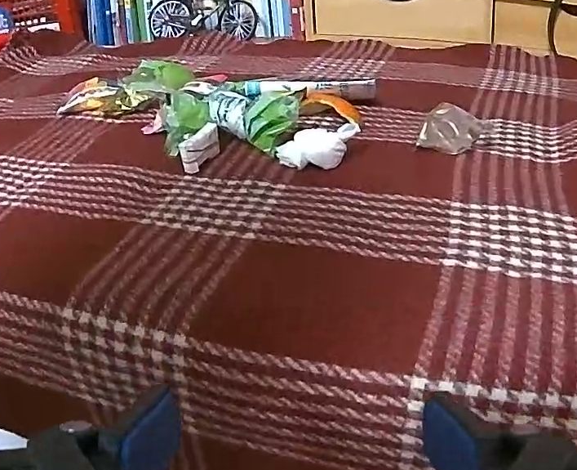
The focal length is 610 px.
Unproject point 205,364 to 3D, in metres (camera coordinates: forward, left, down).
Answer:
(0.315, 0.044, 0.068)

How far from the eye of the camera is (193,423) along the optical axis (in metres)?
0.34

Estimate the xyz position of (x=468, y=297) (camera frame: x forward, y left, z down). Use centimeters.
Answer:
(32.1, -9.8, 3.4)

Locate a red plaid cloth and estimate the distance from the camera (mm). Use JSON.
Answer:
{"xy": [314, 254], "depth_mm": 367}

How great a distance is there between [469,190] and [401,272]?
4.30 inches

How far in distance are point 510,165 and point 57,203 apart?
353mm

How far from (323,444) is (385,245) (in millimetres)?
127

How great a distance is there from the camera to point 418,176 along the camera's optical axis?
0.44 metres

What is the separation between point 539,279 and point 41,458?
308mm

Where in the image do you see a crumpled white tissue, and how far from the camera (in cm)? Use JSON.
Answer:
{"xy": [318, 148], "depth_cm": 45.4}

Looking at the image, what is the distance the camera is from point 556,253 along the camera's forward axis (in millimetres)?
347

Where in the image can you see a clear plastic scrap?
(450, 130)

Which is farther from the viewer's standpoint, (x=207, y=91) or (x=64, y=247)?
(x=207, y=91)

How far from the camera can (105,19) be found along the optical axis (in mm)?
905

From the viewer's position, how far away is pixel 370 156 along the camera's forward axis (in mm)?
477

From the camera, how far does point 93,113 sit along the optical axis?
61.0 cm

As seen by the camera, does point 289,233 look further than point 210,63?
No

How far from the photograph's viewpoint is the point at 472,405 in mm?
271

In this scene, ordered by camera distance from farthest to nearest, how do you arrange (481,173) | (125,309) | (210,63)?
(210,63) > (481,173) > (125,309)

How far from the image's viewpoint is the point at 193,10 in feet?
2.87
